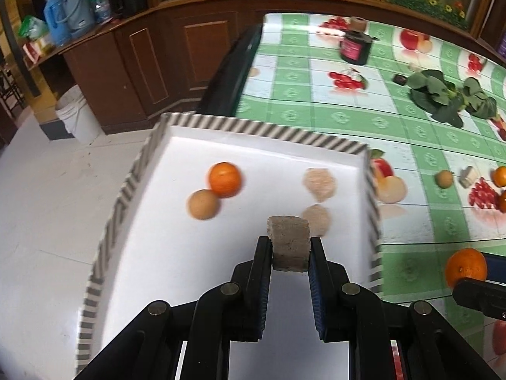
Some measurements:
the brown round fruit seen at (204,203) width	2.7 centimeters
depth at the brown round fruit seen at (204,203)	19.4 centimeters
